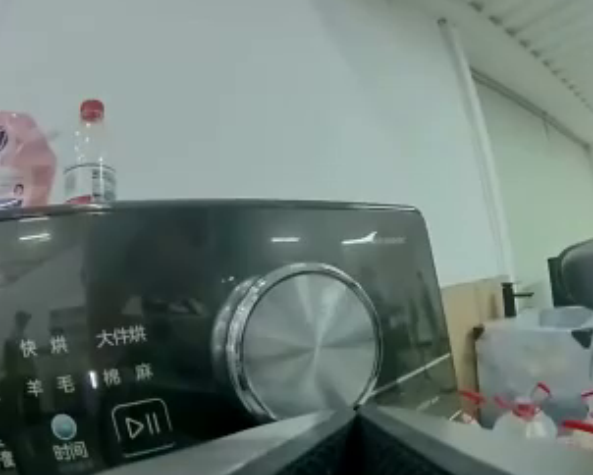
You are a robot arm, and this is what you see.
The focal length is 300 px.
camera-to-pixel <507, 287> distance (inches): 48
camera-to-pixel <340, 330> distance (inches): 4
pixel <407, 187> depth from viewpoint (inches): 46
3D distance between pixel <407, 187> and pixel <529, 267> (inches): 56
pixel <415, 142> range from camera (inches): 48
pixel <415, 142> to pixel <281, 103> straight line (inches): 24
